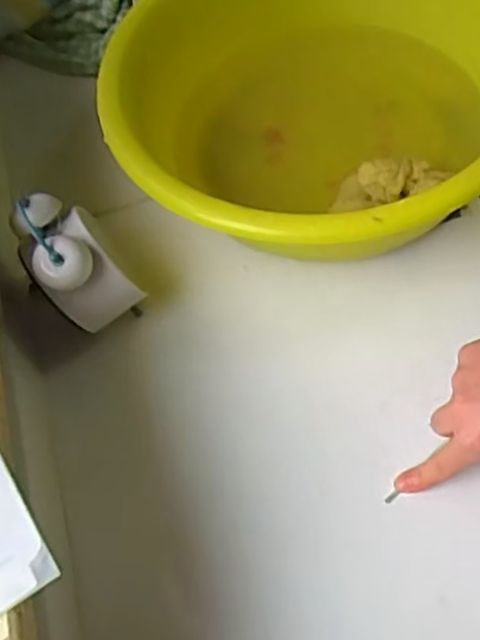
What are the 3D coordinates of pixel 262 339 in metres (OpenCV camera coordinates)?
(0.023, 0.016, 0.546)

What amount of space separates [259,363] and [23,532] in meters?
0.24

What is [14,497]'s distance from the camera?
35.2 centimetres

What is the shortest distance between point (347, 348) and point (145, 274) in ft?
0.59

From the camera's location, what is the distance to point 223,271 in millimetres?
567

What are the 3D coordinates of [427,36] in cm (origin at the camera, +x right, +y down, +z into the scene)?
(17.8, -26.3, 60.8)

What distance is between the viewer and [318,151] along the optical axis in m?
0.61

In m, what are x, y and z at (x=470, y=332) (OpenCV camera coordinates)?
(0.183, 0.010, 0.501)

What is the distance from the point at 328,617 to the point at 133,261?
32.2 cm

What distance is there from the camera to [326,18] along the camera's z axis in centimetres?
61.3

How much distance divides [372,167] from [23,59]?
420 mm

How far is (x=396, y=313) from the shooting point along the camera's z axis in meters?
0.53

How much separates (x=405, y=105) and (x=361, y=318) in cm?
21.9

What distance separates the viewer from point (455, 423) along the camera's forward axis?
38.9 centimetres

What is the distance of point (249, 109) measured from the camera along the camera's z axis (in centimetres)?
61.2

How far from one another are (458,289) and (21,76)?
50.6cm

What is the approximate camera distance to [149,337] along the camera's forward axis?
0.56 metres

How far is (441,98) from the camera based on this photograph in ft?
1.98
